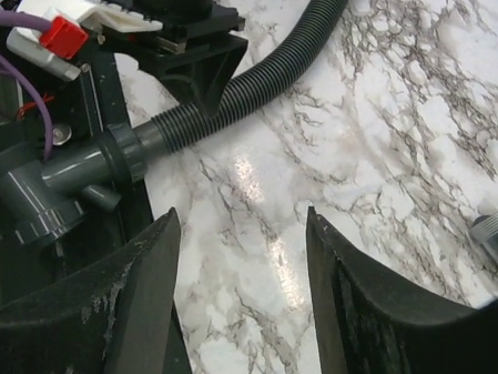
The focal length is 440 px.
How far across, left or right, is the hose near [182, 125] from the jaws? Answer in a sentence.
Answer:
Taken left-right from the claw, the hose near [182, 125] is located 3 inches left.
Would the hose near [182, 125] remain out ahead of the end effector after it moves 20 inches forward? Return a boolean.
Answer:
False
